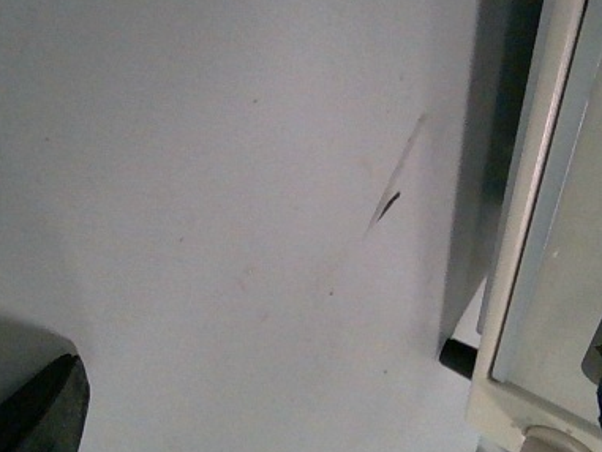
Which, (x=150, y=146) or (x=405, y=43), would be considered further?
(x=405, y=43)

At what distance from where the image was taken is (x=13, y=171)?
7.5 centimetres

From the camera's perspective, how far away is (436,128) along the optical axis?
0.676 ft

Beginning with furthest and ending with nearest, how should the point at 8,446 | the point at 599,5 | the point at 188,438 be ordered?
the point at 599,5
the point at 188,438
the point at 8,446

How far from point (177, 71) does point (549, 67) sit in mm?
127

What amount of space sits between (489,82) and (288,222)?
0.13 metres

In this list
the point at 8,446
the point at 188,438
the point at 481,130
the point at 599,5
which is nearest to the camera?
the point at 8,446

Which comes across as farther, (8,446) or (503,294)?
(503,294)

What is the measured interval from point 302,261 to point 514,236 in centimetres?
10.9

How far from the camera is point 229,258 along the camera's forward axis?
0.13m

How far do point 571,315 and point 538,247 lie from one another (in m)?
0.04

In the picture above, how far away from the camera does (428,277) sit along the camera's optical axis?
0.27 m

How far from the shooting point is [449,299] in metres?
0.33

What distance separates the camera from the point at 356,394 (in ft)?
0.80

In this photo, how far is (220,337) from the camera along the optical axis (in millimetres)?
135

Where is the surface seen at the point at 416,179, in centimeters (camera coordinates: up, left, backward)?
(1.5, -3.7, -20.6)

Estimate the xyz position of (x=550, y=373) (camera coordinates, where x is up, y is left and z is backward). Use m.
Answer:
(-0.064, -0.107, -0.276)

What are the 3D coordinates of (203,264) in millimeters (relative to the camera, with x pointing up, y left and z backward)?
(-7, 18, -118)

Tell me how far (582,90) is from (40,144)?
157 mm

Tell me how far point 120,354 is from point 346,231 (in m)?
0.08

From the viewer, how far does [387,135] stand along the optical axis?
172mm

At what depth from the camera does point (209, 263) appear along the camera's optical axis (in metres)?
0.12

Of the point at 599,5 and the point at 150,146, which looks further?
the point at 599,5
